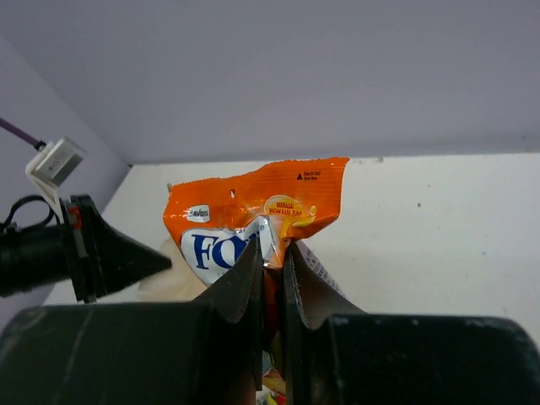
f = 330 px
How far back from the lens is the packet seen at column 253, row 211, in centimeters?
13.9 centimeters
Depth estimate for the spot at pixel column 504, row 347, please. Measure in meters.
0.031 meters
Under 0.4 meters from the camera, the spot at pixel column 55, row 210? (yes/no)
yes
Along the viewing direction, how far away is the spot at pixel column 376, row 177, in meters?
0.595 meters
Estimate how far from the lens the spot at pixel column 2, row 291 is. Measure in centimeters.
28.3 centimeters
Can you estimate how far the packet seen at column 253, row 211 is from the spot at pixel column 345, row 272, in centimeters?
39.8 centimeters
